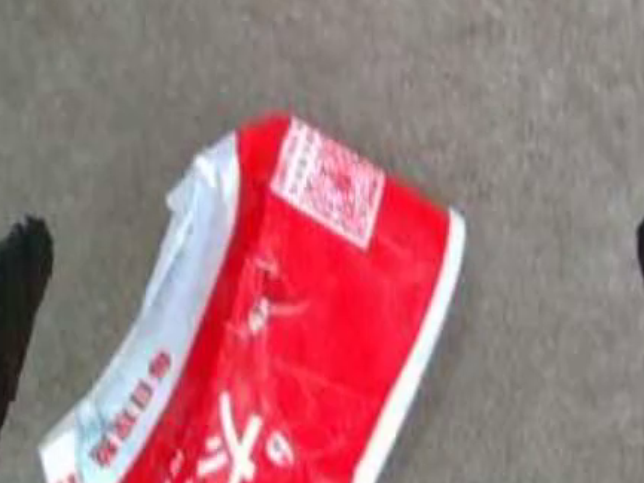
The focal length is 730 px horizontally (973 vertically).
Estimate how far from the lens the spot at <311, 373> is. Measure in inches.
approx. 9.7 inches
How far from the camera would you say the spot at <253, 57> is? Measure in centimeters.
approx. 28.8 centimeters
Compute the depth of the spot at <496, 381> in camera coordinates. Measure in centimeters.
approx. 26.8 centimeters
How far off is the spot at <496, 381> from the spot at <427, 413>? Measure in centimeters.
approx. 2.7 centimeters
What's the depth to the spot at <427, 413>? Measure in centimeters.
approx. 26.7 centimeters
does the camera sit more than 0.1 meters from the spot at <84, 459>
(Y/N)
Y
